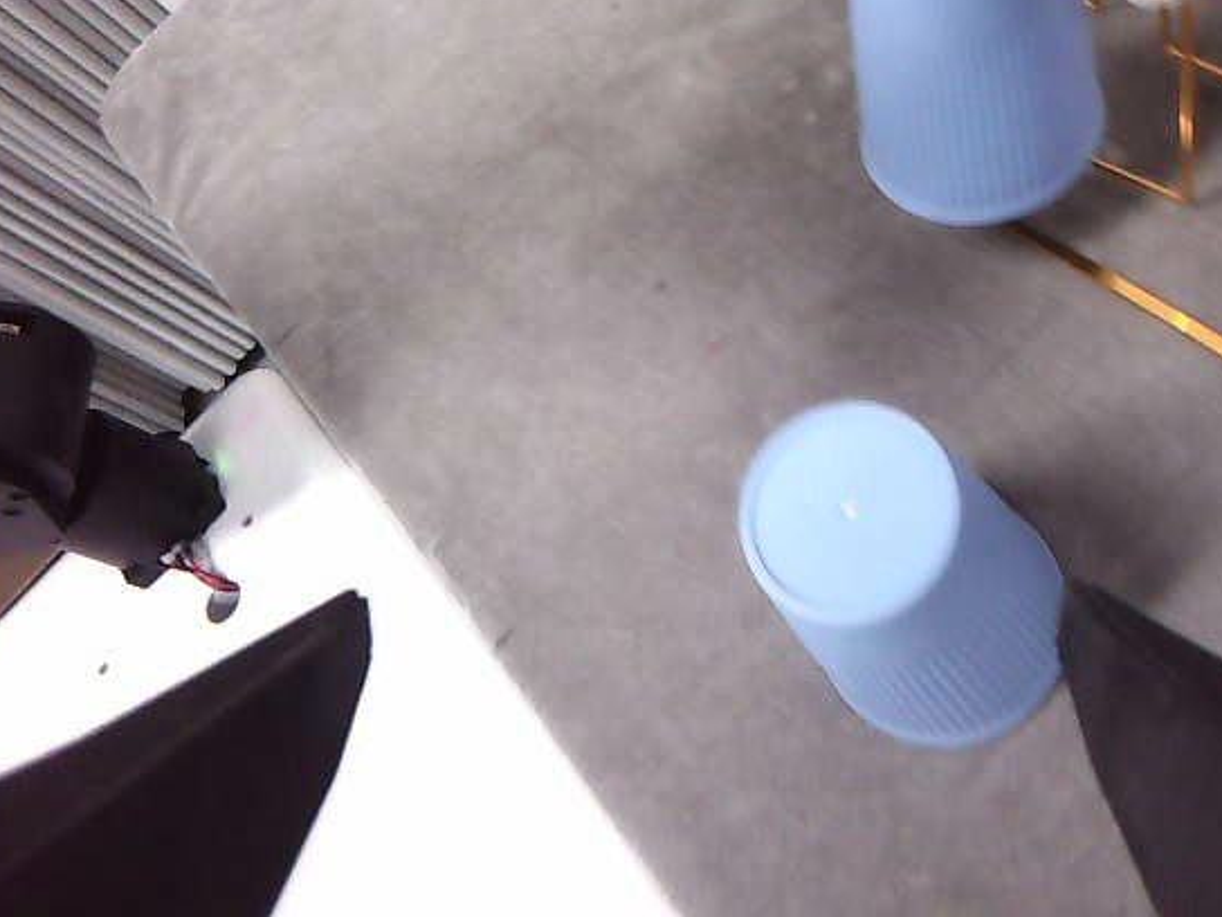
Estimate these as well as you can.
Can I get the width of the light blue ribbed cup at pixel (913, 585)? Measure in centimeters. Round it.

6 cm.

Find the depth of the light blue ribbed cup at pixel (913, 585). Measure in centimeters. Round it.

24 cm.

